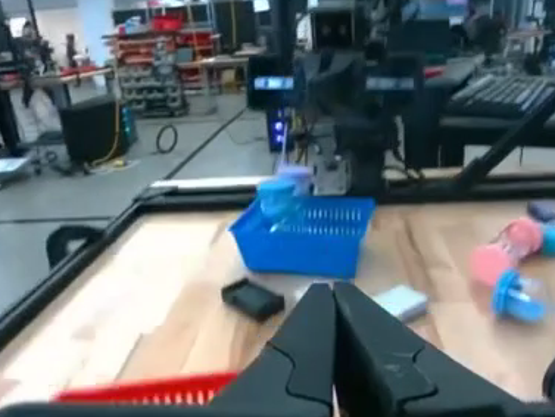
range to the point at (190, 64): 529.1 centimetres
farther from camera (the point at (382, 97) vs the point at (22, 366)): the point at (382, 97)
the point at (248, 265) camera distance: 55.1 centimetres
camera range to the point at (158, 363): 41.2 centimetres
the point at (248, 265)–the point at (190, 64) distance: 510.3 centimetres
estimated depth of the point at (258, 158): 403.8 centimetres
